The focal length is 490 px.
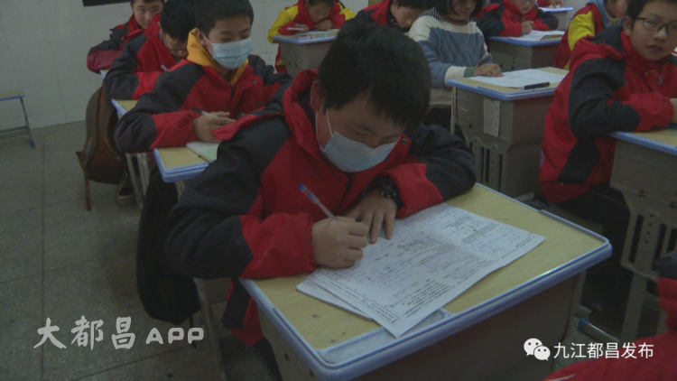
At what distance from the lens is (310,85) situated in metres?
1.03

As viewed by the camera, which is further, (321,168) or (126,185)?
(126,185)

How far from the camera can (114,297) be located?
2.12 meters

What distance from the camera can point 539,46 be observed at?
3262 mm

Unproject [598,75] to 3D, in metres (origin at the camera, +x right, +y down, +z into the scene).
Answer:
(0.89, -0.39, 1.66)

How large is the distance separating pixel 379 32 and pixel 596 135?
1.03 meters

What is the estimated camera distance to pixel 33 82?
4715mm

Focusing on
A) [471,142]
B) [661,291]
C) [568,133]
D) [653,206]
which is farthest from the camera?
[471,142]

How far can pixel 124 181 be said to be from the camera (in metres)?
2.90

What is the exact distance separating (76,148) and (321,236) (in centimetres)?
397

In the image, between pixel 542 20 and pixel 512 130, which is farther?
pixel 542 20

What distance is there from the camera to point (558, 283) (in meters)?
0.82

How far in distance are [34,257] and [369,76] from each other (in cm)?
232

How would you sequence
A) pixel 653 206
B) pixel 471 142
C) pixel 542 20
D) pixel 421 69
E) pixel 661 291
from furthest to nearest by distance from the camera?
1. pixel 542 20
2. pixel 471 142
3. pixel 653 206
4. pixel 421 69
5. pixel 661 291

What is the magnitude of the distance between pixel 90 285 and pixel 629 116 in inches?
88.3

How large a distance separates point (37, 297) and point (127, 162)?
91 centimetres

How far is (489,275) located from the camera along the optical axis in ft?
2.60

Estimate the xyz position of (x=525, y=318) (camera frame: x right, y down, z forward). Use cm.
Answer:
(33, 22, 85)

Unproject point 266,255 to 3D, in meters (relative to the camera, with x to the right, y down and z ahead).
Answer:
(-0.12, 0.11, 0.80)

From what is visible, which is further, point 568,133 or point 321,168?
point 568,133

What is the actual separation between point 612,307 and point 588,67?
3.08 ft

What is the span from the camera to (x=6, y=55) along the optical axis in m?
4.55

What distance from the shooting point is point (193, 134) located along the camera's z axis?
5.09ft
